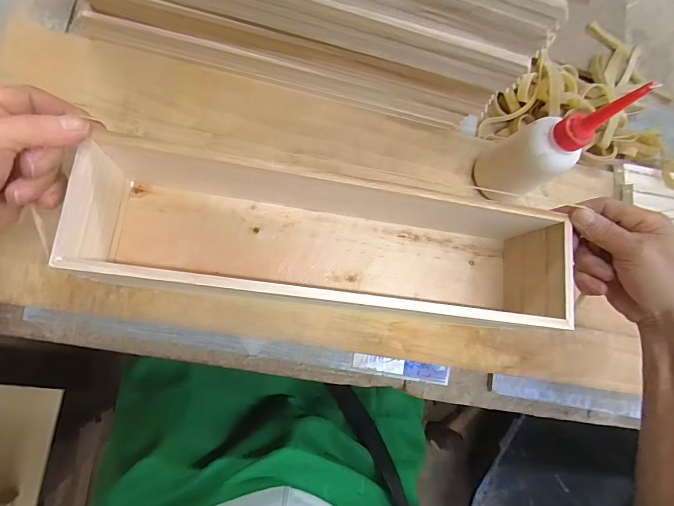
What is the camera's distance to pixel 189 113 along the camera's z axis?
0.377m

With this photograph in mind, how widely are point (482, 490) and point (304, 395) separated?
2.936 ft

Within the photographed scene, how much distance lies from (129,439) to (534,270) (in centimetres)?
43.0

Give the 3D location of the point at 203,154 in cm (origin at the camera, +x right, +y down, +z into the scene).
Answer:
(-12.9, -9.4, 36.8)

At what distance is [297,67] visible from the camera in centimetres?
38.2

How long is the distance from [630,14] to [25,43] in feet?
2.467

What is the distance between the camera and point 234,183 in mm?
367

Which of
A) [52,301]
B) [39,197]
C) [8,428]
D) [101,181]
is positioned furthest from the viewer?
[8,428]

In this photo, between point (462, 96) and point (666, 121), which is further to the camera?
point (666, 121)

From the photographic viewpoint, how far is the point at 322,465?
1.273ft

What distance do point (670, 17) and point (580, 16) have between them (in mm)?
195

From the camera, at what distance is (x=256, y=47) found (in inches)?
14.59

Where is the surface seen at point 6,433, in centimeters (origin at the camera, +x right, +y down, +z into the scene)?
(-43.7, 23.8, 50.5)

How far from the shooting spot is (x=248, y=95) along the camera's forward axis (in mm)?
389

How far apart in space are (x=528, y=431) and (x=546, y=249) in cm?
92.0

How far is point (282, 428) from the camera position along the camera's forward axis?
39.7 cm

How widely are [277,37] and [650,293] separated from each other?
0.386 meters

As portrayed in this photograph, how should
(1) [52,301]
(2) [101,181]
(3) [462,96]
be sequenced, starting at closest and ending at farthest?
(2) [101,181] < (1) [52,301] < (3) [462,96]

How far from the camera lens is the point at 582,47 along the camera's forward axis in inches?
19.59

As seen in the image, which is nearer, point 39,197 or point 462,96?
point 39,197

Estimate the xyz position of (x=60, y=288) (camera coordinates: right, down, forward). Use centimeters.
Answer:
(-23.9, 3.0, 33.0)

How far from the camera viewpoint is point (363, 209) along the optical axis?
38.9 centimetres
